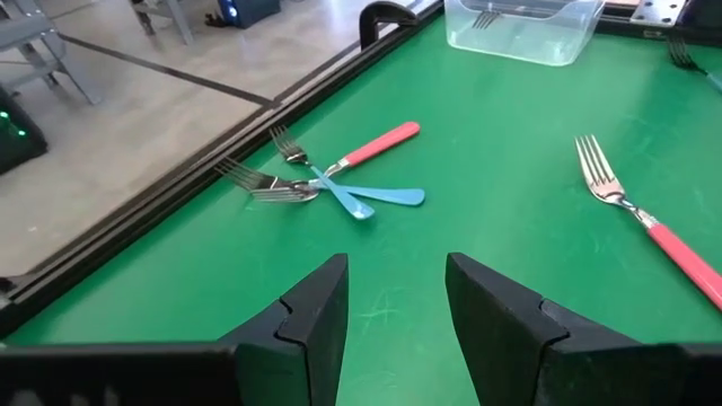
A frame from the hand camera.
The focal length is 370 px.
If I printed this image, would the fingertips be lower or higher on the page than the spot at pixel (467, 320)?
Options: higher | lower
higher
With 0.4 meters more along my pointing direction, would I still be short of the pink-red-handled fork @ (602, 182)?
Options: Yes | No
No
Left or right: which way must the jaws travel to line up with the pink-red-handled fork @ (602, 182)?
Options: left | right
right
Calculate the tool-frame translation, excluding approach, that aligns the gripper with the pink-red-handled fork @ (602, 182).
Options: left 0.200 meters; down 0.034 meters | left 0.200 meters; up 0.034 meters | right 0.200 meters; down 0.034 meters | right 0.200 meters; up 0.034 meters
right 0.200 meters; down 0.034 meters
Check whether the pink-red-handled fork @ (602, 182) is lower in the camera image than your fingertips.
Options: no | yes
no
